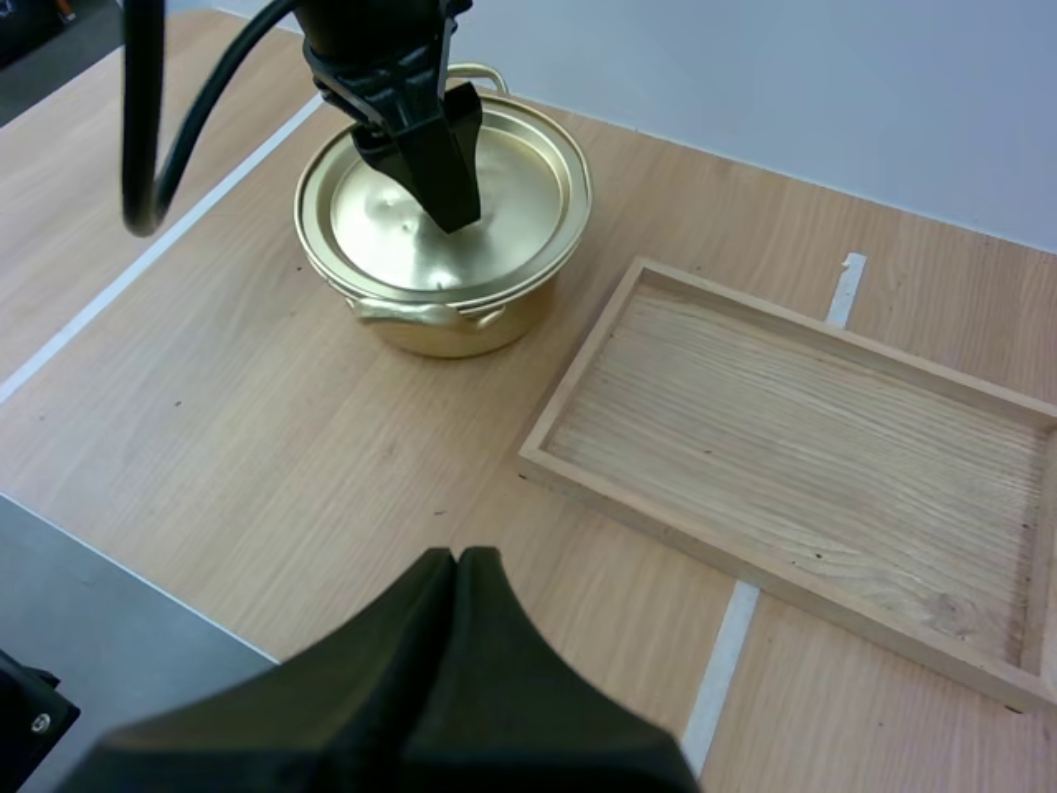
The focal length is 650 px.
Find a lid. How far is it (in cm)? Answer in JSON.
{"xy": [369, 238], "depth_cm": 35.7}
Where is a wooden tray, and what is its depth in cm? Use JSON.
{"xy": [871, 483], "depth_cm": 34.2}
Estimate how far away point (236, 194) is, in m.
0.485
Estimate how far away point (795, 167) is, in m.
0.474
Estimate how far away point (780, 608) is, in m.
0.317
